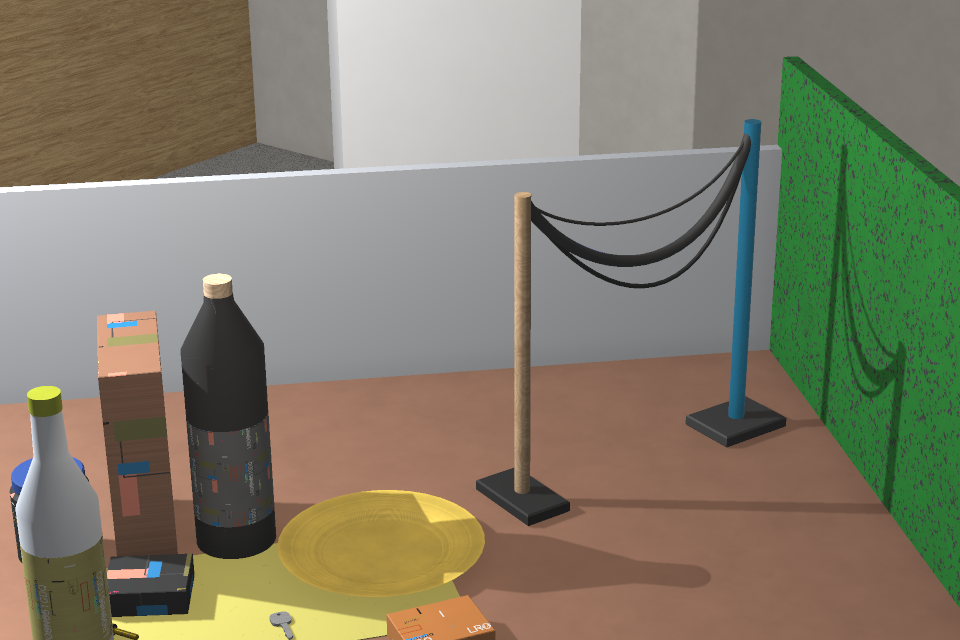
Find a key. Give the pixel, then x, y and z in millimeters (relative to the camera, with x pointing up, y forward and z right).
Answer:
(282,621), at (-307, 1761, -201)

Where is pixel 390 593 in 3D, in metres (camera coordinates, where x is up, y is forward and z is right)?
(-0.283, 1.786, -0.093)

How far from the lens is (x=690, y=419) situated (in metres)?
2.155

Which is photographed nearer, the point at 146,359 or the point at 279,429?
the point at 146,359

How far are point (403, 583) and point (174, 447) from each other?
445 millimetres

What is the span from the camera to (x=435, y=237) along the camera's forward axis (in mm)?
2236

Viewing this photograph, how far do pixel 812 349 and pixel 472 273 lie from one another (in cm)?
44.8

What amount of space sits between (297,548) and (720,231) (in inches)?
29.85

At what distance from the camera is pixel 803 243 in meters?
2.199

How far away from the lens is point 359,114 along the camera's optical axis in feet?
9.903

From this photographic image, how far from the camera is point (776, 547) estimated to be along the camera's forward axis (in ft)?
6.218

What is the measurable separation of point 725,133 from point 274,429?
2725mm

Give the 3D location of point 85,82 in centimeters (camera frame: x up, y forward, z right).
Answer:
(71.1, 517.4, -118.1)

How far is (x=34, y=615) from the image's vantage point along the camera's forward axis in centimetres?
163.6

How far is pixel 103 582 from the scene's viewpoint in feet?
5.395

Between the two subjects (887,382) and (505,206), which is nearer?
(887,382)

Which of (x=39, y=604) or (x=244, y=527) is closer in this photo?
(x=39, y=604)

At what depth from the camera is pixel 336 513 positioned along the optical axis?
1947 mm
